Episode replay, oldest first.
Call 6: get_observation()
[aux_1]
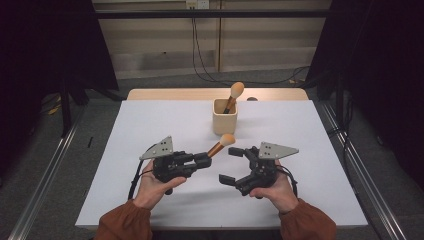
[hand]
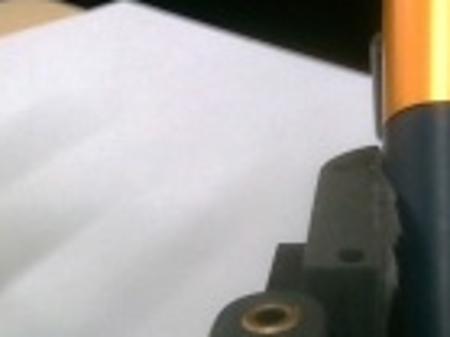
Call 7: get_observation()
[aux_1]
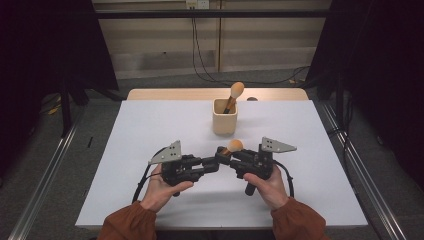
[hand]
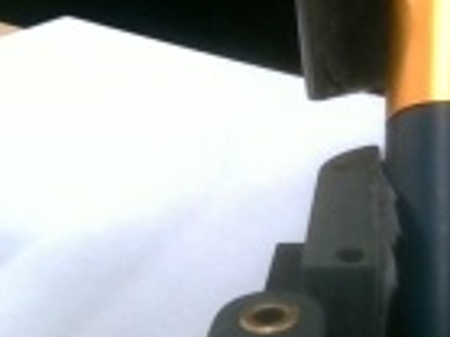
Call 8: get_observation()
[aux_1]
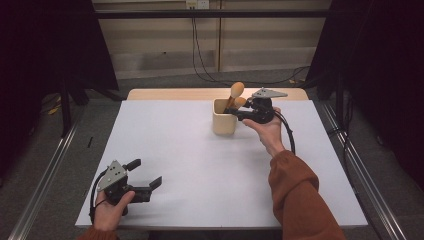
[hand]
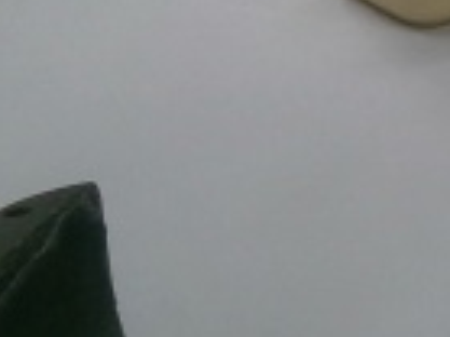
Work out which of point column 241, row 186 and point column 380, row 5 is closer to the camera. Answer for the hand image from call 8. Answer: point column 241, row 186
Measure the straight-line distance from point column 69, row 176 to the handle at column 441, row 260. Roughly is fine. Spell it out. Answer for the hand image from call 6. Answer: thirty-three centimetres
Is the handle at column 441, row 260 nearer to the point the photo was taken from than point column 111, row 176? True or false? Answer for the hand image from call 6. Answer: true
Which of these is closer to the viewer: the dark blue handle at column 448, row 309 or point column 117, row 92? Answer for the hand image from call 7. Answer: the dark blue handle at column 448, row 309
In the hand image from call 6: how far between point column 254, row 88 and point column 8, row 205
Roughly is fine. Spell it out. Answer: twenty-one centimetres
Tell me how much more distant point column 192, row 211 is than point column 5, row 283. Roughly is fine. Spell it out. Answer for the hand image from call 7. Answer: six centimetres
